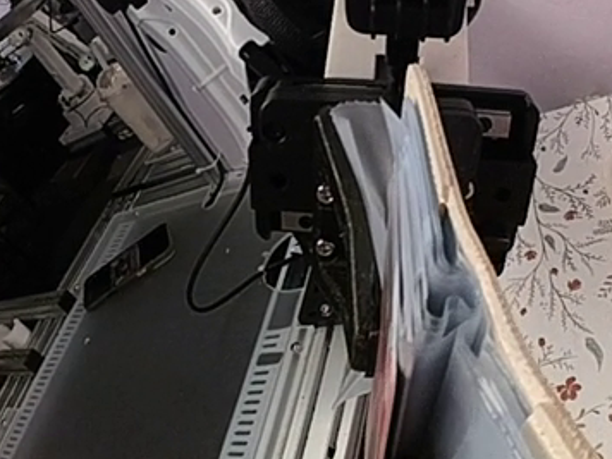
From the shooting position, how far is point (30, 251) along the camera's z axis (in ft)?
10.00

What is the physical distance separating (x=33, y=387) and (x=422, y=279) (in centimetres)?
80.0

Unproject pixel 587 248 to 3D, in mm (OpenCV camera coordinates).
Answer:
(248, 20, 478)

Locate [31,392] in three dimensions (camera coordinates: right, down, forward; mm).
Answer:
(-379, 234, 739)

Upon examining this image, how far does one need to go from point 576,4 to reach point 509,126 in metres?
0.51

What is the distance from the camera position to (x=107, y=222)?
99.1cm

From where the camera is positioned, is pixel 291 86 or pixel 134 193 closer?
pixel 291 86

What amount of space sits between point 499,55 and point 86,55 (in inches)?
37.61

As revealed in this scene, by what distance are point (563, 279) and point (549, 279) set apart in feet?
0.04

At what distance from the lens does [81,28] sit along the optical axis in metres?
1.21

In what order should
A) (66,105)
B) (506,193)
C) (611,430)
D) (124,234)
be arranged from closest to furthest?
(506,193) → (611,430) → (124,234) → (66,105)

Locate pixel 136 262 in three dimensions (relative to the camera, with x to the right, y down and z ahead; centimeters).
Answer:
(-24.1, 4.8, 81.3)

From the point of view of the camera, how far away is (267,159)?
201 millimetres

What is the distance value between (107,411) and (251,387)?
0.20 m

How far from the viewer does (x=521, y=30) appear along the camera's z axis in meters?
0.63

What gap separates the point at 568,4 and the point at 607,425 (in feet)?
1.52

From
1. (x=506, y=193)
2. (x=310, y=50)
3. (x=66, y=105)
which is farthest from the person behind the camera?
(x=66, y=105)

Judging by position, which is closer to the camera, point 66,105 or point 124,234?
point 124,234

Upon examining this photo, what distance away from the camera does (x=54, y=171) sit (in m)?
3.69

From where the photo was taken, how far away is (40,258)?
9.514ft

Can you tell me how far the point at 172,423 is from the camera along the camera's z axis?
0.57 metres

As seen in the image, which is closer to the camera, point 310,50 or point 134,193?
point 310,50

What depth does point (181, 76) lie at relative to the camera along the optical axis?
776mm
